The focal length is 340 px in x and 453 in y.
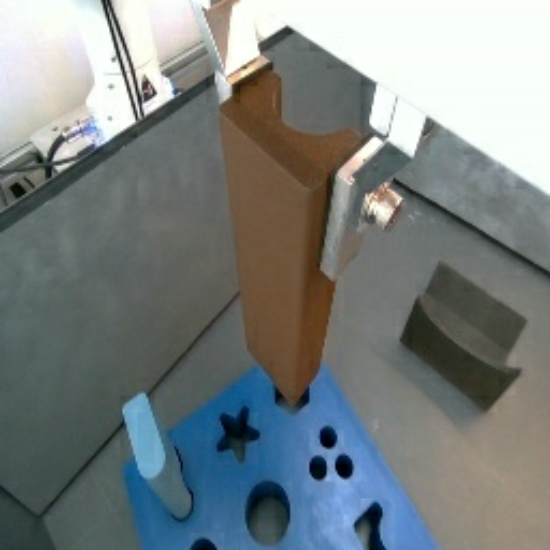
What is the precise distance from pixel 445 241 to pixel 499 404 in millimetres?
212

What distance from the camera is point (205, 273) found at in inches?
18.57

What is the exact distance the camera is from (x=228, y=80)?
130 millimetres

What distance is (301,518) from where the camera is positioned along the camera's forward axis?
314 millimetres

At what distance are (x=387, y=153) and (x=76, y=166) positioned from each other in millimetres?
413

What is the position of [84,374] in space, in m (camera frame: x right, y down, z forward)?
(-0.212, 0.084, 0.385)

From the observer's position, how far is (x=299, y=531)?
1.014ft

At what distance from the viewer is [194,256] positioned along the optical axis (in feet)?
1.520

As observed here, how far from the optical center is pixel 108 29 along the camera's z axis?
488 mm

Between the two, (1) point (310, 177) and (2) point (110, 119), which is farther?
(2) point (110, 119)

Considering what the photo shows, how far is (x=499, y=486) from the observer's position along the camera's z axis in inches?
14.56

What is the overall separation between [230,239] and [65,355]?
0.775ft

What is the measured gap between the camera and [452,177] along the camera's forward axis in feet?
1.868

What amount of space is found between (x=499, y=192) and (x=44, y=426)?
679 millimetres

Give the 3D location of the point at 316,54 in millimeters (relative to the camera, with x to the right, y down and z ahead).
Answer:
(85, -293, 587)

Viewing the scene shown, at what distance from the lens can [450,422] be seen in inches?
15.97

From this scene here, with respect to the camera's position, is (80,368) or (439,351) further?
(439,351)

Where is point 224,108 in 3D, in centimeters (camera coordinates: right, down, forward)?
(-1.7, -4.8, 12.8)

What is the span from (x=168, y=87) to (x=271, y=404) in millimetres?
471

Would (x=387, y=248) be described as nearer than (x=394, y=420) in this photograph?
No

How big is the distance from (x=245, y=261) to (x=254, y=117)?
0.195ft

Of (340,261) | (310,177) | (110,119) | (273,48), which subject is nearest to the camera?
(310,177)

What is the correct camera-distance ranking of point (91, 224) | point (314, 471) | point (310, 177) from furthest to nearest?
point (91, 224) → point (314, 471) → point (310, 177)
